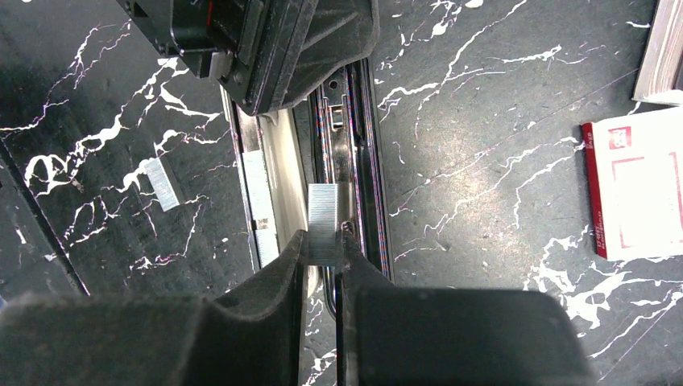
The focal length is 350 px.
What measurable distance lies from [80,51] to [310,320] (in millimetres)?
227

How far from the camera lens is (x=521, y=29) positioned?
0.175 m

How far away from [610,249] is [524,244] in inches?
1.46

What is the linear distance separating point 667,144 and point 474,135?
0.274 feet

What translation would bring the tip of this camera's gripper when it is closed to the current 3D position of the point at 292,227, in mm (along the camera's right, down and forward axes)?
(-20, 0, 50)

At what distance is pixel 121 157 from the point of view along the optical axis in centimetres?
22.5

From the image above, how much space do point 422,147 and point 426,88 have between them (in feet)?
0.102

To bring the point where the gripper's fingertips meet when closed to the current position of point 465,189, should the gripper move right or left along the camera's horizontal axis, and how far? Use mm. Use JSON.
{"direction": "right", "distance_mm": 74}

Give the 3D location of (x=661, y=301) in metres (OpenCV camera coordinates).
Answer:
(0.161, 0.053, 0.175)

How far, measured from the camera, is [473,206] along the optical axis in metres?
0.187

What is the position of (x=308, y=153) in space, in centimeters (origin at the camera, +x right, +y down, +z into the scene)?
(-1.9, -2.5, 20.2)

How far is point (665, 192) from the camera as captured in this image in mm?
160

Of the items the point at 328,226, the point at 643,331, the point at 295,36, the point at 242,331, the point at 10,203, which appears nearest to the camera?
the point at 242,331

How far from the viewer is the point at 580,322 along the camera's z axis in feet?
0.599

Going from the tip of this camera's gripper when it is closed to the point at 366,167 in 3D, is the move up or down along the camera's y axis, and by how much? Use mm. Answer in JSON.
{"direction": "up", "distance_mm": 33}

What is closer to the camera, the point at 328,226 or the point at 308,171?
the point at 328,226

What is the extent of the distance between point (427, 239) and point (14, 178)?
0.288 m

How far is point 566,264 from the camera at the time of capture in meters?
0.181

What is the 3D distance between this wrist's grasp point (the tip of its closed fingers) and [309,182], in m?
0.061

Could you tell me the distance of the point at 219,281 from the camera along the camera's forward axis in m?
0.220

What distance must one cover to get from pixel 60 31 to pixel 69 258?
0.152 meters

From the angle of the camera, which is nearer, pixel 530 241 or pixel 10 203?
pixel 530 241

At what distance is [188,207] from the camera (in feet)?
0.720

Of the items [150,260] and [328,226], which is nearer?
[328,226]

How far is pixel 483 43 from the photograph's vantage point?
179 millimetres

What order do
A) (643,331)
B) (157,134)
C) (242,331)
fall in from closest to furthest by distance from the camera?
(242,331) < (643,331) < (157,134)

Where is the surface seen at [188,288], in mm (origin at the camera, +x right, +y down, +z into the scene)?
(-100, 60, 225)
